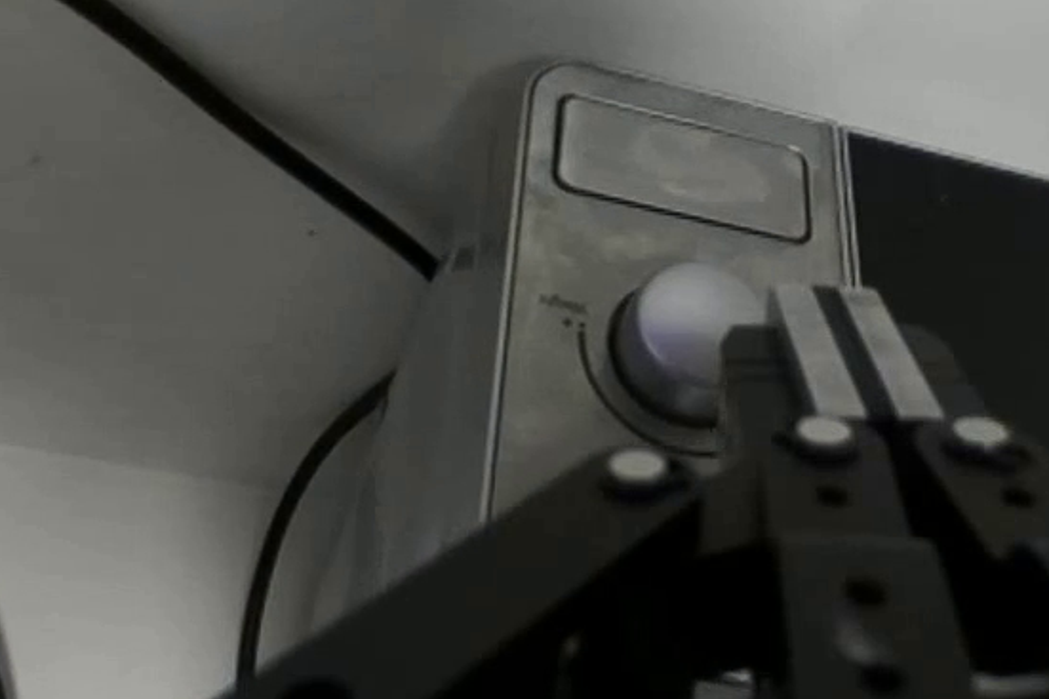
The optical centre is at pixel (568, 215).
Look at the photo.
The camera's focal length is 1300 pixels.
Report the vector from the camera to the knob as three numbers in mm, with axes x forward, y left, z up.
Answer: 251, -22, -24
